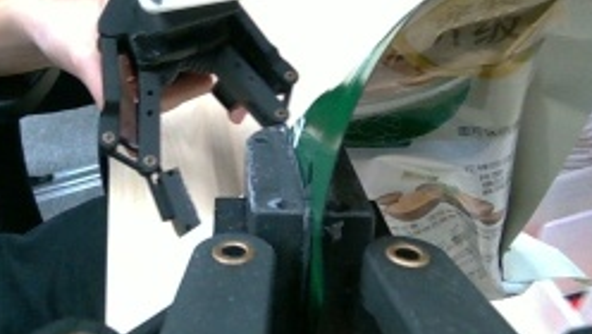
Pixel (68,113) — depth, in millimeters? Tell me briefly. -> The depth of pixel (68,113) is 1575 millimeters.
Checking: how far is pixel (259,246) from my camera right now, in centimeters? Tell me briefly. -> Pixel (259,246) has a depth from the camera of 7 centimeters.
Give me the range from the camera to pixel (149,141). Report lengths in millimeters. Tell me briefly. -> From the viewpoint of this photo, pixel (149,141) is 240 millimeters away.
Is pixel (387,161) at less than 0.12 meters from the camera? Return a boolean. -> false
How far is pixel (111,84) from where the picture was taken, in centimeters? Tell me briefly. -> Pixel (111,84) sits 24 centimeters from the camera.
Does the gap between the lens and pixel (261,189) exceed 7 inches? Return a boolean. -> false
